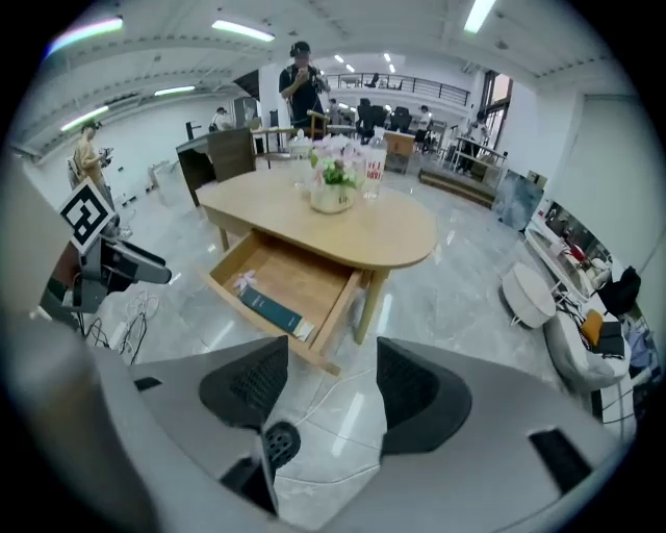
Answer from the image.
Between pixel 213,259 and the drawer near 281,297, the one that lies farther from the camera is pixel 213,259.
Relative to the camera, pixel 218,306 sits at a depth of 68.1 cm.
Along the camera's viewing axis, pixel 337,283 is 39.2 cm out.
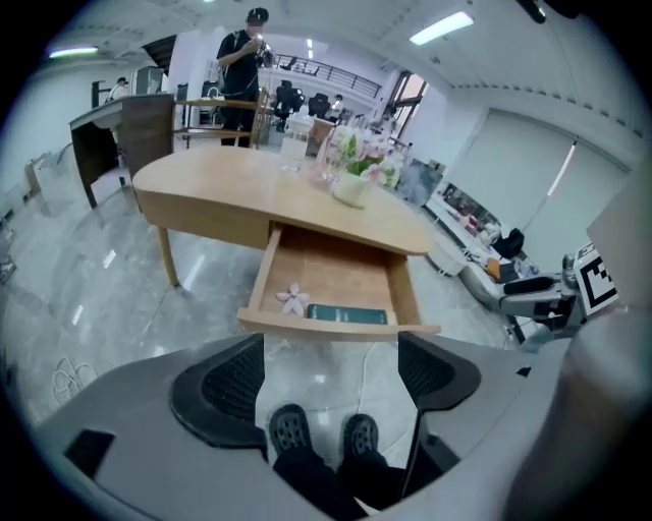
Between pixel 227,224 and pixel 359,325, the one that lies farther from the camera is pixel 227,224.
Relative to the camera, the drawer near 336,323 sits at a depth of 22.2 cm.
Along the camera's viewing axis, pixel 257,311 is 19.9 cm out.
